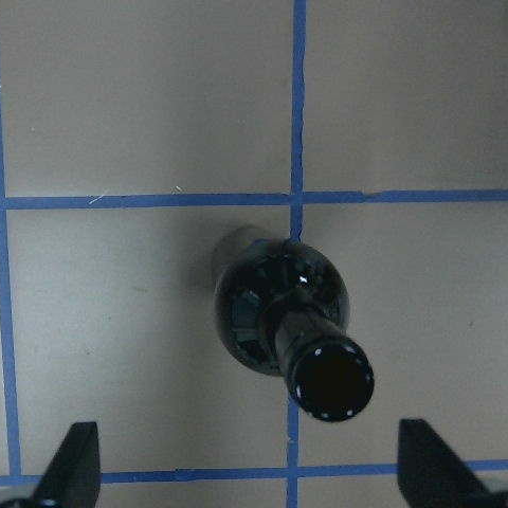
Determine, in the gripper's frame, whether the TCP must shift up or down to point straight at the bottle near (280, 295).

Up

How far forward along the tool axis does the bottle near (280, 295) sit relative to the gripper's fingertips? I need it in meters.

0.074 m

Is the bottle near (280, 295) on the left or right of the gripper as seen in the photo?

Right

